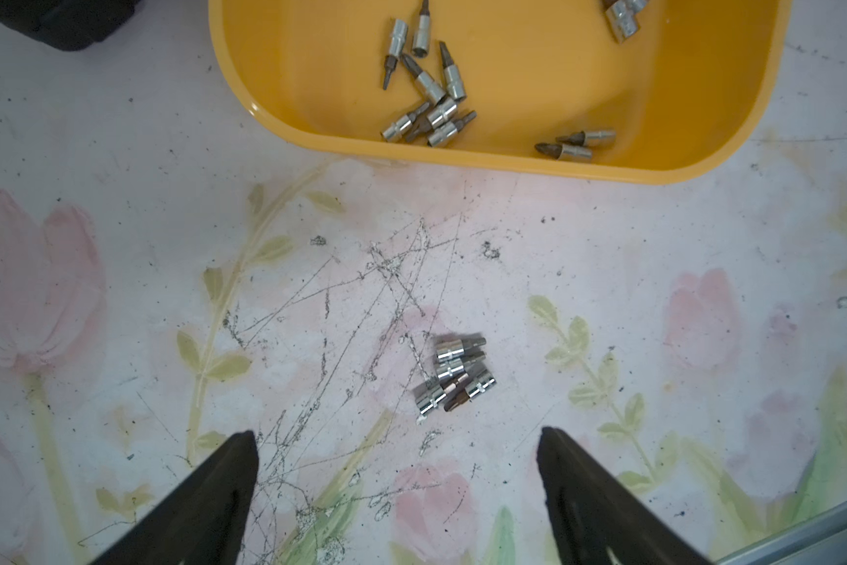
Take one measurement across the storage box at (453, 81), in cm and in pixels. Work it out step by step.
True size ≈ 23.5 cm
Endpoints: (227, 81), (775, 81)
Apparent size = 775 - 227 = 548 px
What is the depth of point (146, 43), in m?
0.19
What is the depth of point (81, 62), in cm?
19.4
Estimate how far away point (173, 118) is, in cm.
19.9
